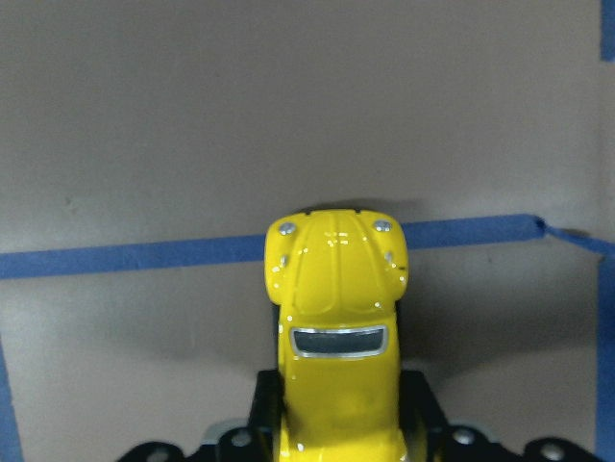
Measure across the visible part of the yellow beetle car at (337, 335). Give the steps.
Actual size ≈ 3.8 cm
Edges: (278, 335), (397, 335)
Size in the image = 397 - 278 = 119 px
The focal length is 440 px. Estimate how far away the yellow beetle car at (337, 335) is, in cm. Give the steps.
Depth = focal length · actual size / size in the image = 440 · 3.8 / 119 = 14.1 cm
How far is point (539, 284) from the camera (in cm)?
17.0
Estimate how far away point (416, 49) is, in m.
0.158
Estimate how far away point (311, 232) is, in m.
0.147
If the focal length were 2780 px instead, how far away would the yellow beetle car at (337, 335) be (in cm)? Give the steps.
Depth = focal length · actual size / size in the image = 2780 · 3.8 / 119 = 88.8 cm
